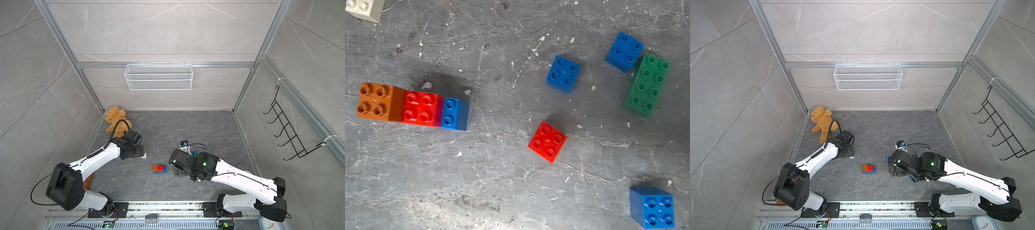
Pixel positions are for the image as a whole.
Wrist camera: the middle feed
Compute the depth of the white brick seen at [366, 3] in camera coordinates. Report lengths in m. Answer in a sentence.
From the lens, the white brick seen at [366, 3] is about 0.301 m away.

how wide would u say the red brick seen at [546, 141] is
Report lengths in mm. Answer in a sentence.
The real width of the red brick seen at [546, 141] is roughly 31 mm.

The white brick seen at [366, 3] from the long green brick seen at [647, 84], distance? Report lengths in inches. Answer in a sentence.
The long green brick seen at [647, 84] lies at a distance from the white brick seen at [366, 3] of about 13.6 in.

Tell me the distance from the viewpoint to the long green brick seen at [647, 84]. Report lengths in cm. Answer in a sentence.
The long green brick seen at [647, 84] sits 28.7 cm from the camera.

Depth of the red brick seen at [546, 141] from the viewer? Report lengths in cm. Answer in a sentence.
The estimated depth of the red brick seen at [546, 141] from the camera is 26.6 cm.

